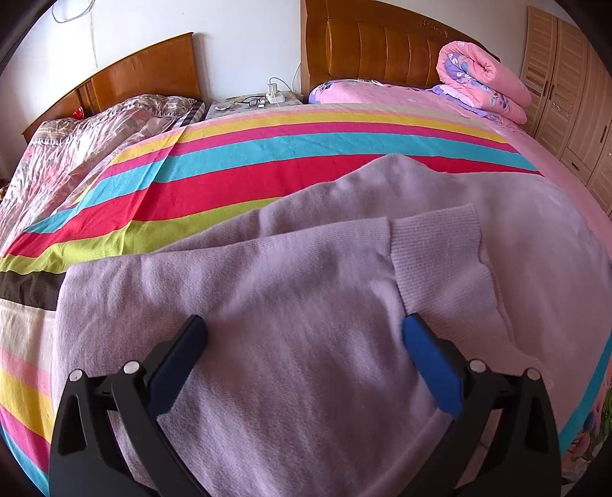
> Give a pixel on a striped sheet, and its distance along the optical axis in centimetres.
267,159, 24.2 cm
